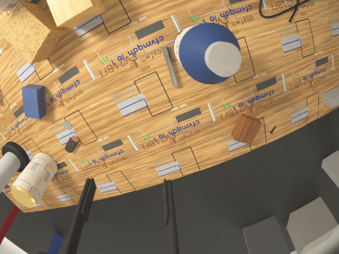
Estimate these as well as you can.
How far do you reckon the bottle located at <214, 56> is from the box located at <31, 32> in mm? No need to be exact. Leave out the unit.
259
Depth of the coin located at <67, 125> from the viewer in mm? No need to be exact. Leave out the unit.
319
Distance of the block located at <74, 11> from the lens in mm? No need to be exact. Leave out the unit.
178
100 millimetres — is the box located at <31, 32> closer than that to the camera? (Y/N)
N
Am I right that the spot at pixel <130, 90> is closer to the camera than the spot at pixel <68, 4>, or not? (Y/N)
N
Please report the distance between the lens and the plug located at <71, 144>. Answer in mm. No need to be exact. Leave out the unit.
332
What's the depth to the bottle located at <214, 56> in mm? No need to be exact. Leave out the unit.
139
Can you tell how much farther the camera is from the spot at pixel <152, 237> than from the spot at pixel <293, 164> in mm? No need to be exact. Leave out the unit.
428
